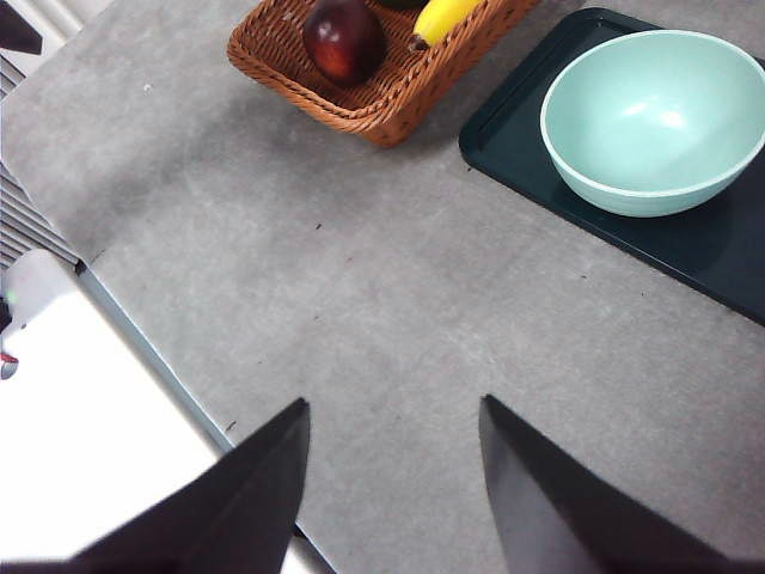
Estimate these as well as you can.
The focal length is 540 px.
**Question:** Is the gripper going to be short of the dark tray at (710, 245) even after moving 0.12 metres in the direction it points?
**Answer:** Yes

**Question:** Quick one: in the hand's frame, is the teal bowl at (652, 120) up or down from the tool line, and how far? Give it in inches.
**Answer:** Up by 1.7 inches

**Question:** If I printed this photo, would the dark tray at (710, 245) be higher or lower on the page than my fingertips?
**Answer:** Higher

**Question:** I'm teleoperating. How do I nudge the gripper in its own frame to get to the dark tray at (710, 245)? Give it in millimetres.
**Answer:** Right by 186 millimetres, down by 21 millimetres and forward by 200 millimetres

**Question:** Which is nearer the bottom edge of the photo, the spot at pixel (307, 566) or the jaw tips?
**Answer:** The spot at pixel (307, 566)

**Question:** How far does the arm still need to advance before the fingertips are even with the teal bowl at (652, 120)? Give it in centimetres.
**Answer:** 27.1 centimetres

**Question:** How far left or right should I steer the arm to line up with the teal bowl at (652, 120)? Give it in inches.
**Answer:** Right by 6.8 inches

